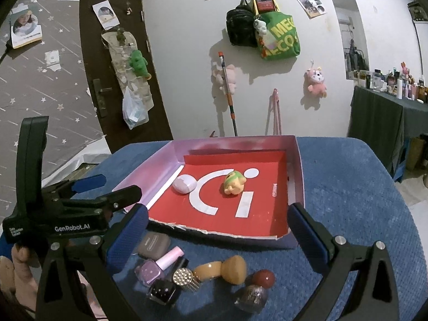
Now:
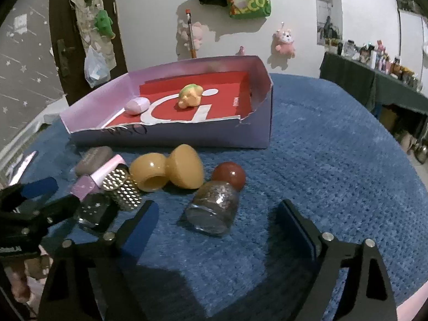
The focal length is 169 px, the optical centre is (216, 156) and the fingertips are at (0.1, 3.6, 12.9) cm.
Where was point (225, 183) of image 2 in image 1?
[260, 286]
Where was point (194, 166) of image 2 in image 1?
[241, 272]
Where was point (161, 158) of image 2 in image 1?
[218, 263]
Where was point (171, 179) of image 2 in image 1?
[224, 277]
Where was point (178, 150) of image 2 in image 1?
[231, 261]
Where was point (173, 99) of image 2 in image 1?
[217, 178]
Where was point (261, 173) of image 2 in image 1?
[287, 272]
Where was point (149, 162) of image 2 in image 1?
[208, 264]
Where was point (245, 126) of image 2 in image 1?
[279, 241]
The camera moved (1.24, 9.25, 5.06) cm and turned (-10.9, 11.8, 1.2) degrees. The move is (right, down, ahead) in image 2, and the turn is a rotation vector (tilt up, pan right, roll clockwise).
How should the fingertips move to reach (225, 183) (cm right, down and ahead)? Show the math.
Same point in image 1: (260, 286)
Lens distortion: too large to triangulate
Estimated depth: about 11.5 cm
Right of the camera = (x - centre x) * depth / focal length = (225 - 216) * 11.5 / 169 = 0.6 cm
Down from the camera = (y - centre y) * depth / focal length = (183 - 156) * 11.5 / 169 = 1.8 cm
From the fingertips = (right, down, depth) - fingertips = (0.6, 1.8, 11.5) - (0.1, 3.6, 12.9) = (0.5, -1.8, -1.4) cm
Is that point where the fingertips would close? no
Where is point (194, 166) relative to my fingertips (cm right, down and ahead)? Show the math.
Same point in image 1: (241, 272)
Lens distortion: too large to triangulate
Estimated depth: about 13.3 cm
Right of the camera = (x - centre x) * depth / focal length = (194 - 216) * 13.3 / 169 = -1.7 cm
Down from the camera = (y - centre y) * depth / focal length = (166 - 156) * 13.3 / 169 = 0.8 cm
From the fingertips = (right, down, depth) - fingertips = (-1.7, 0.8, 13.3) - (0.1, 3.6, 12.9) = (-1.8, -2.8, 0.4) cm
Is that point where the fingertips would close? no
